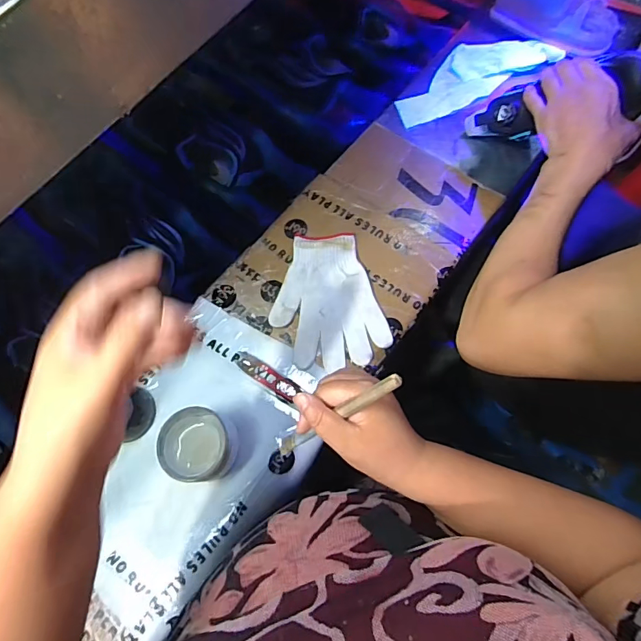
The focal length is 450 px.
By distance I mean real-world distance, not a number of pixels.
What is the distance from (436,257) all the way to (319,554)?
1.355 ft

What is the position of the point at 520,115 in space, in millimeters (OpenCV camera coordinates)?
(262, -268, 582)

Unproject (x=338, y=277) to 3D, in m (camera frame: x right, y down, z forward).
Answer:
(0.026, -0.059, 0.617)

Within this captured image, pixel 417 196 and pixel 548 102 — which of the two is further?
pixel 417 196

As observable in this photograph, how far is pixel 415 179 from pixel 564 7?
0.372 metres

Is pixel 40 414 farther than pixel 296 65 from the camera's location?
No

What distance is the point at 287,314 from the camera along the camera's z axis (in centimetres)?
60.6

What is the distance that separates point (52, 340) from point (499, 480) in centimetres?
35.1

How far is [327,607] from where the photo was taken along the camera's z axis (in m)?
0.272

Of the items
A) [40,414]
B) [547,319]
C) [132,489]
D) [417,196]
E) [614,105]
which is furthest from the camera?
[417,196]

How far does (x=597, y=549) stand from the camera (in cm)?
34.8

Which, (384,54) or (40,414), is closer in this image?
(40,414)

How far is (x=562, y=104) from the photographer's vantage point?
20.16 inches

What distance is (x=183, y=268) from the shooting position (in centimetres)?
66.9

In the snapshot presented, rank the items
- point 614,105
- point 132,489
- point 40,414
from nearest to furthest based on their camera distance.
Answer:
1. point 40,414
2. point 614,105
3. point 132,489

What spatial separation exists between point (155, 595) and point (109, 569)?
0.201 ft

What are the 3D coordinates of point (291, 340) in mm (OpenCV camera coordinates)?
(-39, 26, 603)

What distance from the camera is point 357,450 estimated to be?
377 mm

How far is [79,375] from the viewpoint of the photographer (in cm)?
26.8

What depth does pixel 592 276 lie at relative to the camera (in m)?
0.380

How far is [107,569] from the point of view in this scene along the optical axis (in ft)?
1.713

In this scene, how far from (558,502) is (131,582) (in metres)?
0.461

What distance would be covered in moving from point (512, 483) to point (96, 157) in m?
0.803
